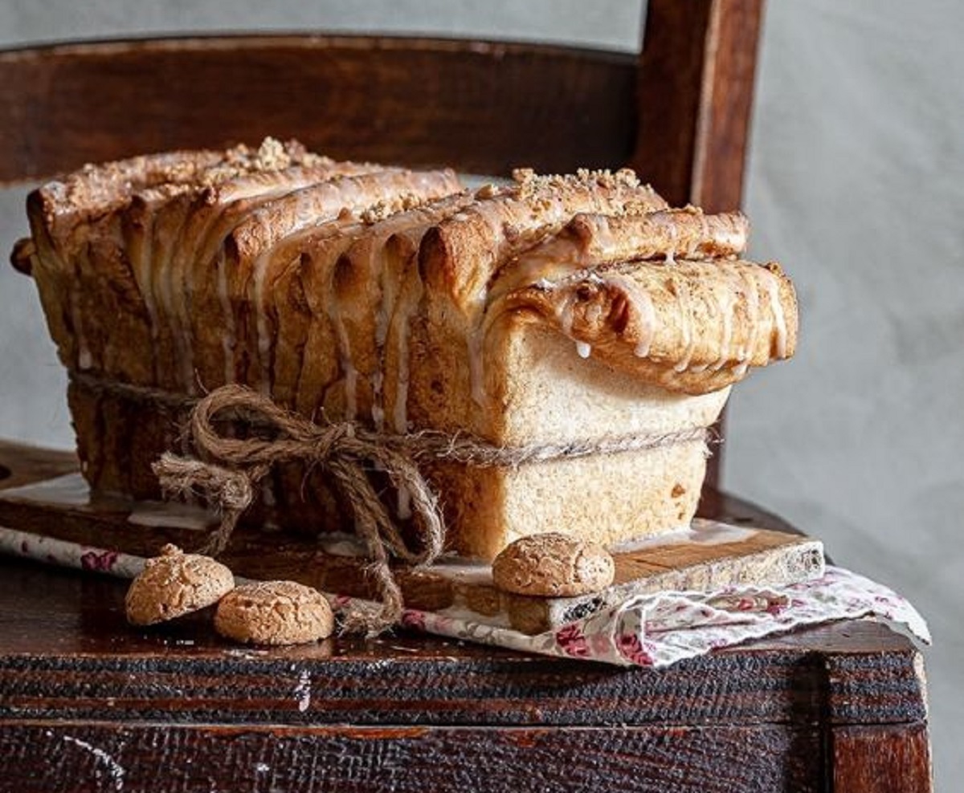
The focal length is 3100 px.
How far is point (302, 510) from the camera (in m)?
0.99
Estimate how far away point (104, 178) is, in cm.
106.7
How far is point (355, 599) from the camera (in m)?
0.92
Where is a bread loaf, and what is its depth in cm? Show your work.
Position in the image: (408, 330)
Endpoints: (20, 266), (790, 352)
Size in pixels = sqrt((790 - 20)^2 + (352 - 266)^2) = 775 px
True size ≈ 24.0 cm
Distance = focal length * true size / size in pixels = 3100 * 24.0 / 775 = 96.0 cm
